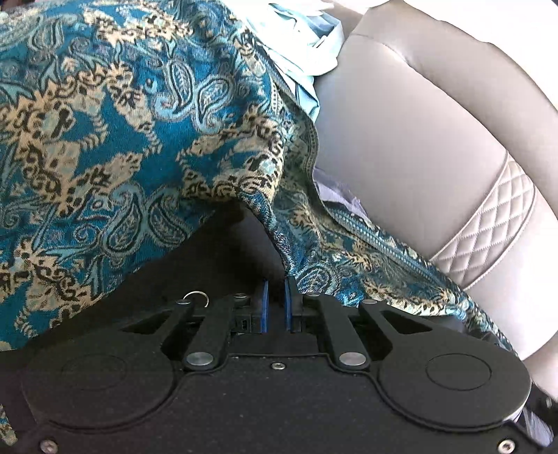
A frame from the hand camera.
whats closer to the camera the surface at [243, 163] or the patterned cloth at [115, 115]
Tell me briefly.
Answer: The patterned cloth at [115, 115] is closer.
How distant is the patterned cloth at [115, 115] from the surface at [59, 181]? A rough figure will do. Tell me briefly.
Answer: 6 cm or so.
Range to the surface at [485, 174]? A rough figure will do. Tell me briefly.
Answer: Its depth is about 28 cm.
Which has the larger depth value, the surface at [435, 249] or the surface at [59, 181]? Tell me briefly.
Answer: That would be the surface at [435, 249].
